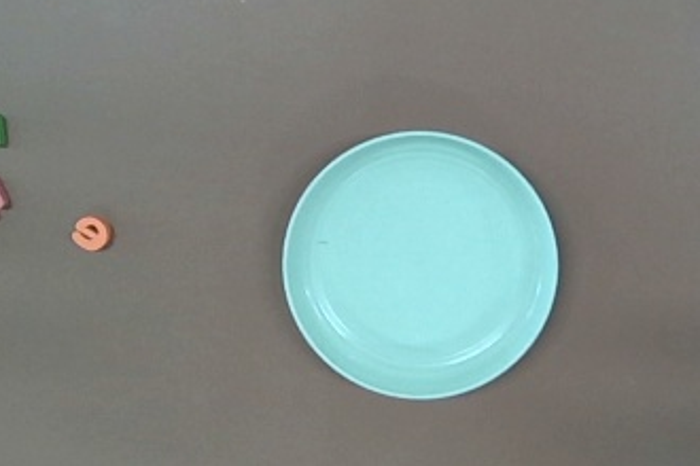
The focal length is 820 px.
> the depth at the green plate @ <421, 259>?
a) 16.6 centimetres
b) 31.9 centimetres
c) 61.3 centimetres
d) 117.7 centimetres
c) 61.3 centimetres
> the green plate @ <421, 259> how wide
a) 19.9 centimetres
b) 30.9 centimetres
a) 19.9 centimetres
